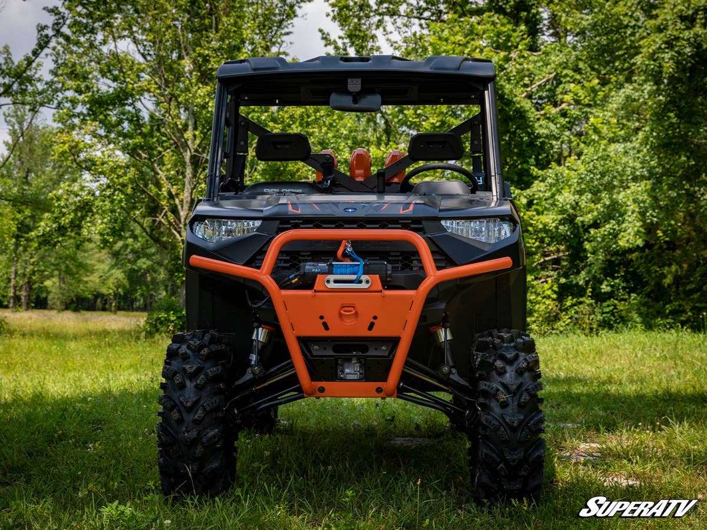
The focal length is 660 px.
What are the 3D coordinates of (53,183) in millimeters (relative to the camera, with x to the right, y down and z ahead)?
(-16389, -4455, 36156)

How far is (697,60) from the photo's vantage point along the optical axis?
40.6ft

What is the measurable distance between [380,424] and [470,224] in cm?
277

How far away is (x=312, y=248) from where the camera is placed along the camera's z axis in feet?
10.4

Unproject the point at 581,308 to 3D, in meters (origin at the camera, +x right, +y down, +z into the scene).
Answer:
(6.07, 1.17, 17.59)

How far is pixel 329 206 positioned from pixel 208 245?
622mm

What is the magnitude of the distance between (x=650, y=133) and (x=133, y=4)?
13.6 m

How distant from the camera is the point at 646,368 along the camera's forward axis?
828 centimetres

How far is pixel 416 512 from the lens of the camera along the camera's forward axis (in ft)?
10.5

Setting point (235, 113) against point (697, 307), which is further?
point (697, 307)

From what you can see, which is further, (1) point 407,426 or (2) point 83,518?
(1) point 407,426

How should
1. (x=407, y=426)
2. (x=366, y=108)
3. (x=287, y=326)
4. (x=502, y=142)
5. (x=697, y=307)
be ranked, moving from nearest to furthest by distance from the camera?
(x=287, y=326) → (x=366, y=108) → (x=407, y=426) → (x=697, y=307) → (x=502, y=142)

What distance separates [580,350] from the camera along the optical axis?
1054 centimetres

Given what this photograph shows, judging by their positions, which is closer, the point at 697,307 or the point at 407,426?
the point at 407,426

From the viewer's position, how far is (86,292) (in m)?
46.8

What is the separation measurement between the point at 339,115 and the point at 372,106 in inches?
654

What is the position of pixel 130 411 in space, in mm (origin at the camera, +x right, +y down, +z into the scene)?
(-1936, 1271, 5750)

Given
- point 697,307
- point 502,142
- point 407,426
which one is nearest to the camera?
point 407,426

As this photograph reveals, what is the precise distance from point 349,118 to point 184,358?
733 inches

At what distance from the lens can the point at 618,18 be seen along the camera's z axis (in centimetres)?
1591

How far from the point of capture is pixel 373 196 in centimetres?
364

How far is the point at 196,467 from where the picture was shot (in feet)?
10.6

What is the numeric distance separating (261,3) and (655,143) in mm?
12982
